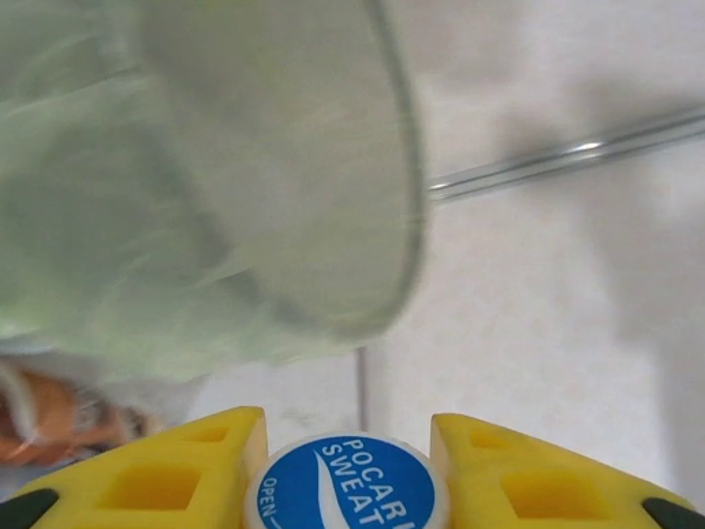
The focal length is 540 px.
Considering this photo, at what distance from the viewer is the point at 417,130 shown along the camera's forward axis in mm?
366

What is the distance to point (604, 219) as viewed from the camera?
775 millimetres

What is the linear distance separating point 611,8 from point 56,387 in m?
0.61

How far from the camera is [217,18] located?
0.36 meters

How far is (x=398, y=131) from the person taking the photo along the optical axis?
367 mm

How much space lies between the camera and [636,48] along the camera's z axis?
0.61 m

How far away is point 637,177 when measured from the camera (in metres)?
0.77

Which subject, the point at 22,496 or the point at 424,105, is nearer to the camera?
the point at 22,496

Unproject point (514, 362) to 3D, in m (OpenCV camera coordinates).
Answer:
(0.236, 0.143, 0.781)

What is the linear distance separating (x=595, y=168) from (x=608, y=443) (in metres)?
0.39

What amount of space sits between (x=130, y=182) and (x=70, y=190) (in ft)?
0.05

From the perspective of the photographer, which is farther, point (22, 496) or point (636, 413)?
point (636, 413)

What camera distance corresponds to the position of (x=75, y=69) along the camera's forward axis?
0.14 metres

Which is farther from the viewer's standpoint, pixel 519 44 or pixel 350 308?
pixel 519 44

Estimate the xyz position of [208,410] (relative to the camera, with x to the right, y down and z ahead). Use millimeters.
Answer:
(-145, 147, 533)

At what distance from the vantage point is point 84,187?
0.14m

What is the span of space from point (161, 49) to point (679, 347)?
68.4 centimetres

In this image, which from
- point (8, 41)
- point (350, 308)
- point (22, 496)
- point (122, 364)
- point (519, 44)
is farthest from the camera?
point (519, 44)

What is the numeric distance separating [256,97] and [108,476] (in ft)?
1.18

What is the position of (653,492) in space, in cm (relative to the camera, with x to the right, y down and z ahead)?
(3.7, 2.8, 6.5)

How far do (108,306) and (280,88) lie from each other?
269 mm

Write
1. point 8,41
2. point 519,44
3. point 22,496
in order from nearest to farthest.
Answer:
point 22,496
point 8,41
point 519,44

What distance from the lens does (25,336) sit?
0.769 ft
